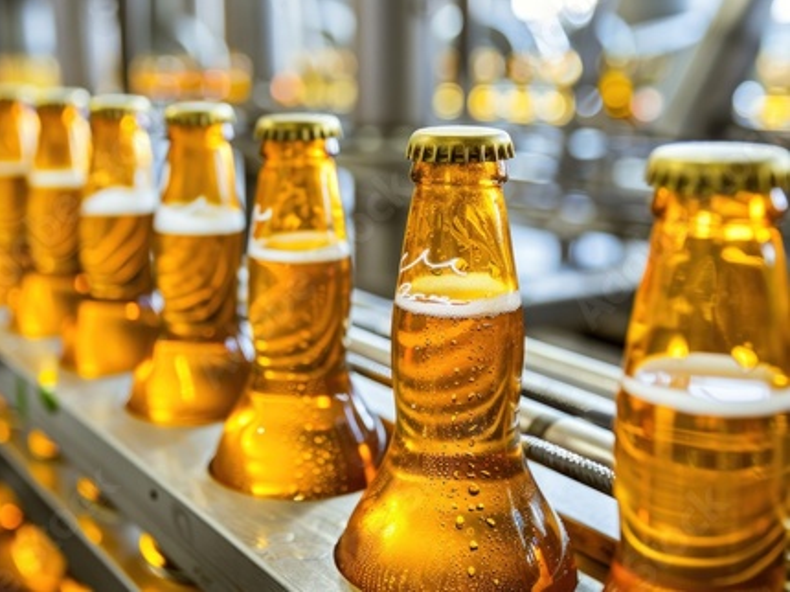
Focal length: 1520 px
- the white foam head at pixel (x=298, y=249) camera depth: 558mm
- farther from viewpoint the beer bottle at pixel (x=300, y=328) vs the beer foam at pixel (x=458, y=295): the beer bottle
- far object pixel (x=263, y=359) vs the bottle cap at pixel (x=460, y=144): pixel (x=263, y=359)
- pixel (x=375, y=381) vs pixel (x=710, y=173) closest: pixel (x=710, y=173)
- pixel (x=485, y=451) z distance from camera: 488mm
